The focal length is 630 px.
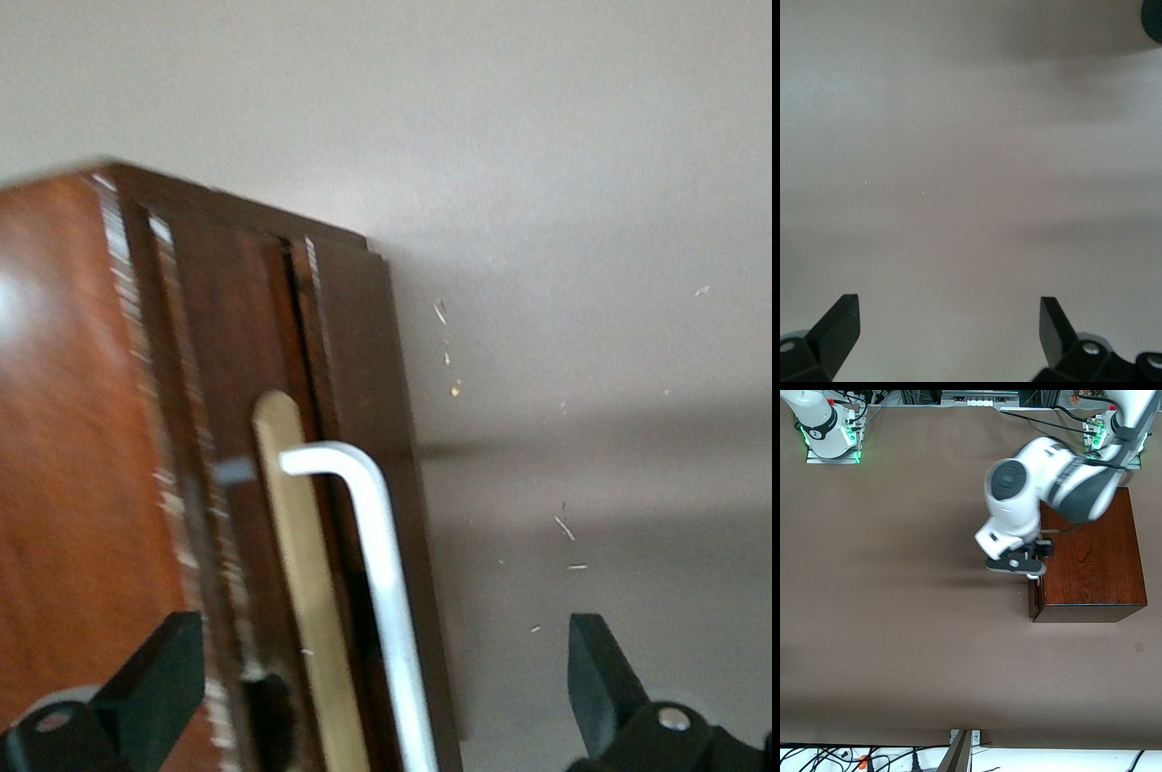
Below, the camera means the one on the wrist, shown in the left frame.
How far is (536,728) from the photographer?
371 millimetres

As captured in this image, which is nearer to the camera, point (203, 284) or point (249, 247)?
point (203, 284)

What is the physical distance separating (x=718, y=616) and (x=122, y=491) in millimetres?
316

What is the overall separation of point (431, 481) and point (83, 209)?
249 mm

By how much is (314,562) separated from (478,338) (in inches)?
6.83

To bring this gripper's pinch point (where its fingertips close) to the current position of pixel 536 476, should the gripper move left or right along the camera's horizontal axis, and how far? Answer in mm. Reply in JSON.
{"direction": "right", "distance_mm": 85}

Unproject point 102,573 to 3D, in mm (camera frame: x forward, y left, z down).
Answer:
(177, 79, 52)

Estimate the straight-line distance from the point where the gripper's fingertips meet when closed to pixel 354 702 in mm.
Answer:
88

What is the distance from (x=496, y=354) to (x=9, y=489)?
238 millimetres

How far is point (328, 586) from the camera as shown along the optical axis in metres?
0.224

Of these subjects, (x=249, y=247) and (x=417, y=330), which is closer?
(x=249, y=247)

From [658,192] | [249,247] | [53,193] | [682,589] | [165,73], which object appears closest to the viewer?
[53,193]

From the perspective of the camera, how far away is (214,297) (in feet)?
0.622

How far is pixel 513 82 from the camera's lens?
0.322 meters

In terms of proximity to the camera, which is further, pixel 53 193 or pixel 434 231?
pixel 434 231

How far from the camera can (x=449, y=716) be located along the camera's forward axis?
0.363 m

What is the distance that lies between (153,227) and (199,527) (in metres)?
0.082

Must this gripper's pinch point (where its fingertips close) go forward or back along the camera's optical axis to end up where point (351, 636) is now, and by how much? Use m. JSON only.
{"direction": "forward", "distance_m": 0.072}

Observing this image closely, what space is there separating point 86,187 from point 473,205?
0.219m

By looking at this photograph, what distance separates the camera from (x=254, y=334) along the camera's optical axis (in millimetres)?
208

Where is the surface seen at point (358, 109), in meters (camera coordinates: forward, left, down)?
(0.347, 0.014, -0.153)

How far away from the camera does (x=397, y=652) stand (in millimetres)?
210

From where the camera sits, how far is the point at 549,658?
362mm

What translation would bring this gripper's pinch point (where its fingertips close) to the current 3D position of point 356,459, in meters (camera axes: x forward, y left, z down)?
(0.042, 0.010, -0.040)

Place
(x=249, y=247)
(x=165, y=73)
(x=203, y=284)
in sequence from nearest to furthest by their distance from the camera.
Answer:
(x=203, y=284), (x=249, y=247), (x=165, y=73)

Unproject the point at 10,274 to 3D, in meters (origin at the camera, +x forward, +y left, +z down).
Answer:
(0.172, 0.100, -0.030)

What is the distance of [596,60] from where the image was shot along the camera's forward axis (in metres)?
0.310
